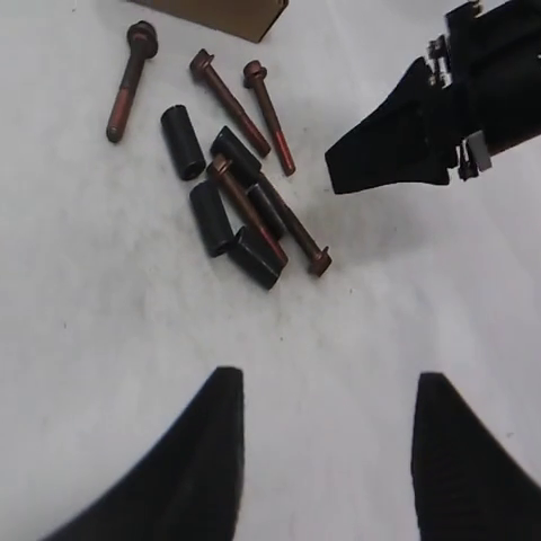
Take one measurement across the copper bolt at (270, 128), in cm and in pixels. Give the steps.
Physical span ≈ 7.1 cm
Endpoints: (250, 62), (283, 169)
Span in pixels = √((283 - 250)² + (169 - 62)²) = 112 px
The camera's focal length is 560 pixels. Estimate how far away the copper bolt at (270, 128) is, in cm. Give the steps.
Distance = focal length · physical span / span in pixels = 560 · 7.1 / 112 = 35.5 cm
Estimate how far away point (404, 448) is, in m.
0.316
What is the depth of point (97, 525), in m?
0.071
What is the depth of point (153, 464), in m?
0.084
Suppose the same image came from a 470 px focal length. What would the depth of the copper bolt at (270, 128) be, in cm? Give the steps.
Distance = focal length · physical span / span in pixels = 470 · 7.1 / 112 = 29.8 cm
